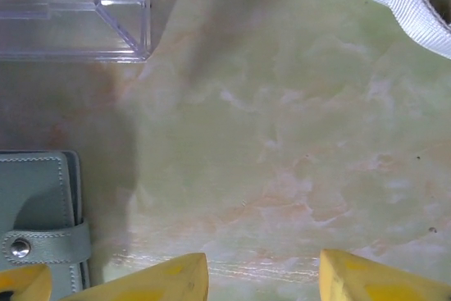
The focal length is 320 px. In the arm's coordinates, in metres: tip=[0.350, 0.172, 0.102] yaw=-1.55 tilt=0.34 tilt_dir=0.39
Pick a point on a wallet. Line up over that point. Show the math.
Wallet: at (40, 227)
Where the gripper would land: (282, 187)
Gap right in the picture ≈ -0.135 m
Gap up in the picture ≈ -0.018 m
Picture right, in the arm's axes = (cos(yaw), sin(yaw)) = (cos(-1.55), sin(-1.55)) = (0.021, -1.000)
Picture up, in the arm's axes = (-sin(yaw), cos(yaw)) = (1.000, 0.021)
Move = gap right · picture right + gap up · picture up = -0.135 · (0.021, -1.000) + (-0.018) · (1.000, 0.021) = (-0.021, 0.135) m
Goal = tip + move = (0.350, 0.172) + (-0.021, 0.135) = (0.329, 0.307) m
Length of the move = √((-0.021)² + 0.135²) = 0.137 m
Lined up before the move (within 0.02 m)? 0.137 ≥ 0.02, so no
